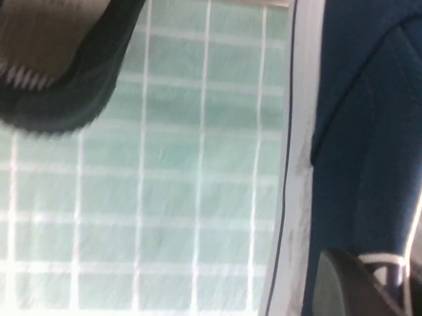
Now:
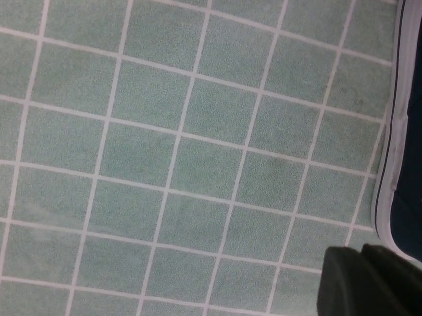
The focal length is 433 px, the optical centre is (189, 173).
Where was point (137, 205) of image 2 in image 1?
out of view
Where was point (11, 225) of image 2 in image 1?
out of view
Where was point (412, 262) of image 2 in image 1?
out of view
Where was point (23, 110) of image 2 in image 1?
out of view
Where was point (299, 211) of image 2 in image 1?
out of view
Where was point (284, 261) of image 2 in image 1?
out of view
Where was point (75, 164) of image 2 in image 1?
out of view
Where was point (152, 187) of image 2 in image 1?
out of view
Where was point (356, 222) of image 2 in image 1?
out of view
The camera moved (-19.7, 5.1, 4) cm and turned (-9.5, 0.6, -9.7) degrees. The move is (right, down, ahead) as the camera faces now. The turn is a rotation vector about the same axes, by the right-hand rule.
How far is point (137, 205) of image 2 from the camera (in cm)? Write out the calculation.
Match in image 1: out of view, so can't triangulate
Depth ≈ 29.9 cm
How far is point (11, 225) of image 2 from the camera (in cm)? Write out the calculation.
Match in image 1: out of view, so can't triangulate
Depth ≈ 28.7 cm
